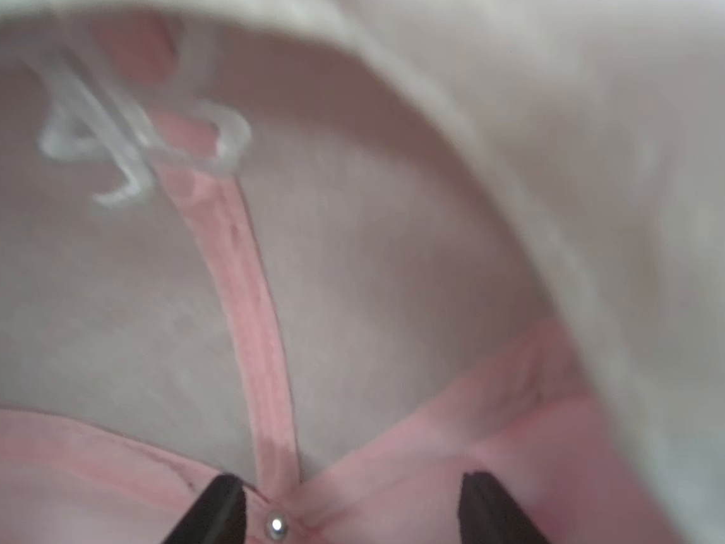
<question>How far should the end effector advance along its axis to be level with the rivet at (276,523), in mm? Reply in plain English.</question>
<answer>Only counting the approach direction, the rivet at (276,523) is forward of the fingertip plane by 10 mm.</answer>
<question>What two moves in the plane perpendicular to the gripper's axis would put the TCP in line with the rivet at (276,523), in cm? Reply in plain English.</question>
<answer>To line the gripper up with the rivet at (276,523) in its own frame, it should move 1.7 cm to the left and 2.5 cm down.</answer>
